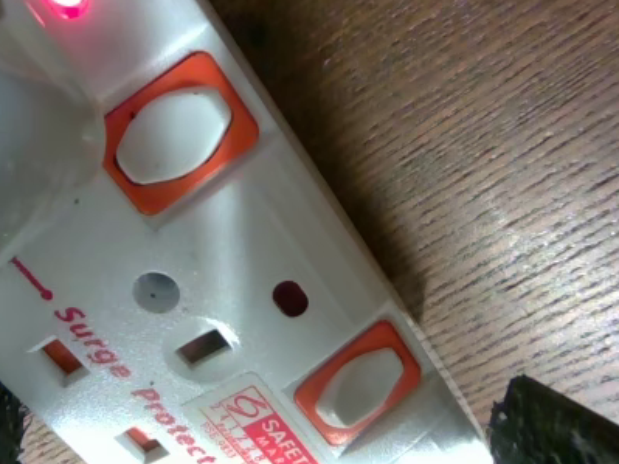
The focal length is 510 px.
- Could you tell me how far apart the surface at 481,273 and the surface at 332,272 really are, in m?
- approx 0.044 m
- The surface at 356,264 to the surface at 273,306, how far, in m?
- About 0.016 m, straight-line.
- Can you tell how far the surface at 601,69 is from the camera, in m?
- The camera is 0.096 m from the surface at 601,69.
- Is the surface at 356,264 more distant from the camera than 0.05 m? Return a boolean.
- true
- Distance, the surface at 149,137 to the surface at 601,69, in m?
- Around 0.082 m.
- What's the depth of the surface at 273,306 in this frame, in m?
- Maybe 0.081 m.
